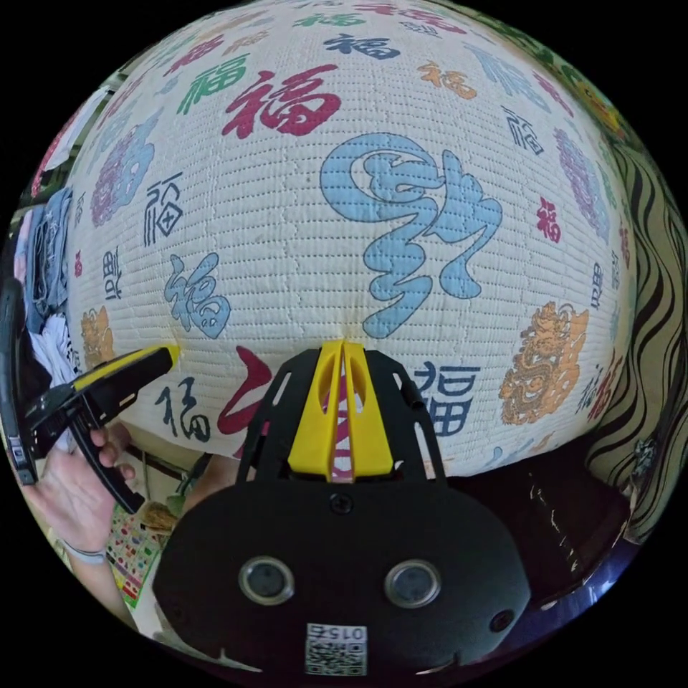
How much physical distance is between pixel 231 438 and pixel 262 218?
226 millimetres

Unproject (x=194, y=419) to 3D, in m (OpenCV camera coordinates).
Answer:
(-0.179, 0.084, 0.195)

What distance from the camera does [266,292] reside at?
5.81 inches

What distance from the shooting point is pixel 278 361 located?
0.17m

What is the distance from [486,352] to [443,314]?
6.1 cm

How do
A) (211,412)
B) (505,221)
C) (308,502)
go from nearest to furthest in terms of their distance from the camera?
(308,502) → (505,221) → (211,412)

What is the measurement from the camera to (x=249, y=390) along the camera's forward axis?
17.7cm

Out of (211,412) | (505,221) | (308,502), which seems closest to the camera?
(308,502)

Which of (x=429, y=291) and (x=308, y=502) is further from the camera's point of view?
(x=429, y=291)

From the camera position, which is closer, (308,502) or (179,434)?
(308,502)

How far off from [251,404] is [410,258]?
191 mm

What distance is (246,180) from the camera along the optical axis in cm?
11.3

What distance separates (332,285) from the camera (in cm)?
14.5

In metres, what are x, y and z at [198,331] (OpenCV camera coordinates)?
(-0.134, -0.016, 0.159)

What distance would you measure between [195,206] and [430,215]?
0.19m

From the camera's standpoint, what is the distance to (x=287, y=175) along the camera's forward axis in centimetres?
11.3

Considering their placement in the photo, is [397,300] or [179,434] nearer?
[397,300]

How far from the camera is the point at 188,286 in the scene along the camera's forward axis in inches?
5.68

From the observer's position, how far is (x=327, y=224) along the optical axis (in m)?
0.13

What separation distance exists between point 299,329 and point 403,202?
12.6 centimetres

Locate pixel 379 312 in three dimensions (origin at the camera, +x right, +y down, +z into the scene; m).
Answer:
(0.027, -0.029, 0.152)

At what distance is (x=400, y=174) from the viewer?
11.2cm

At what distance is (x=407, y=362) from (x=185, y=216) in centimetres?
23.4
